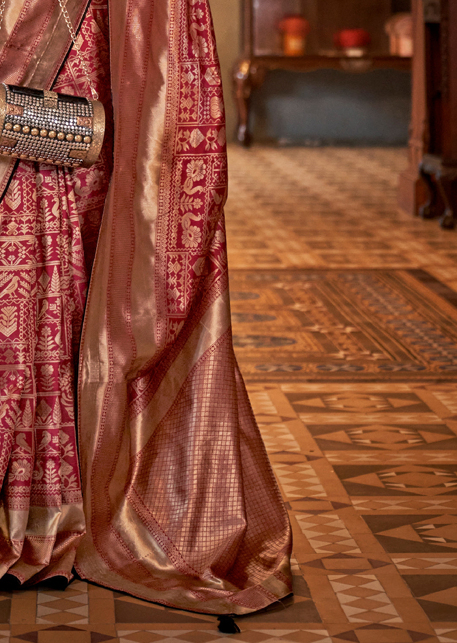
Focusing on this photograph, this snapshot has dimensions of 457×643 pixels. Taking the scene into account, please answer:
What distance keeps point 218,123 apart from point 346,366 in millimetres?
1918

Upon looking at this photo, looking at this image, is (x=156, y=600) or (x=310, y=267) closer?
(x=156, y=600)

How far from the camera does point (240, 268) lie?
5.56 meters

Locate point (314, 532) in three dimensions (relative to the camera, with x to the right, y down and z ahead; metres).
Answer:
(0.20, 0.49, 2.31)

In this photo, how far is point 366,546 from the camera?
2232mm

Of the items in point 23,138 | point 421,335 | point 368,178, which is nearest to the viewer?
point 23,138

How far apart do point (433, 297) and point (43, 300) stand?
3.22 meters

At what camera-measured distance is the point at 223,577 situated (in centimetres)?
199

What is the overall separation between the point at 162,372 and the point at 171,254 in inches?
9.9

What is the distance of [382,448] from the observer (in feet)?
9.53

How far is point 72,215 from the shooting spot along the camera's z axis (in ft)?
6.56

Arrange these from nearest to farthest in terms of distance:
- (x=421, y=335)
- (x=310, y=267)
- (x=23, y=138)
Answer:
1. (x=23, y=138)
2. (x=421, y=335)
3. (x=310, y=267)

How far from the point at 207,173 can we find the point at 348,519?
3.01ft

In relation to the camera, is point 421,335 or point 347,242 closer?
point 421,335

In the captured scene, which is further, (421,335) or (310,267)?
(310,267)

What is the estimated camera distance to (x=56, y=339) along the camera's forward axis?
2.00 m

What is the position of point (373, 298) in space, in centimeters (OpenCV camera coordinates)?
(71, -11, 489)

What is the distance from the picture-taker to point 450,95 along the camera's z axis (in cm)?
689

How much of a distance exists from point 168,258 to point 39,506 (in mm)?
563

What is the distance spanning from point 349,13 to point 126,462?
1088 centimetres

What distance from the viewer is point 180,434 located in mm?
2070

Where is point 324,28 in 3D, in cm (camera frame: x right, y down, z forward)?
(116, -353, 1206)

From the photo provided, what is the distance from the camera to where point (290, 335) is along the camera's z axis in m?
4.24
